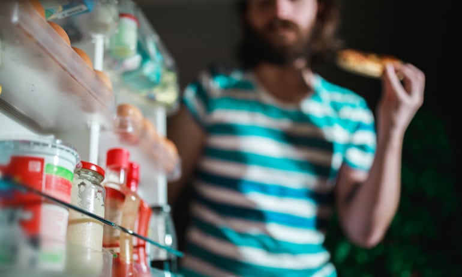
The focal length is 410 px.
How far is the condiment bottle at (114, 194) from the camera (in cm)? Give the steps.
Endpoints: (118, 147), (110, 250)
True size ≈ 17.0 cm
Size in the image = √((118 - 110)² + (250 - 147)²) = 103 px
Depth = focal length · true size / size in the image = 410 · 17.0 / 103 = 67.7 cm
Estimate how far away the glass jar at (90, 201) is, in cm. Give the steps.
Endpoints: (87, 162), (84, 273)
True size ≈ 14.6 cm
Size in the image = √((87 - 84)² + (273 - 162)²) = 111 px
Depth = focal length · true size / size in the image = 410 · 14.6 / 111 = 53.9 cm
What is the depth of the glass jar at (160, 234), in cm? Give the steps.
Endpoints: (163, 205), (162, 270)
True size ≈ 14.6 cm
Size in the image = √((163 - 162)² + (270 - 205)²) = 65 px
Depth = focal length · true size / size in the image = 410 · 14.6 / 65 = 92.1 cm
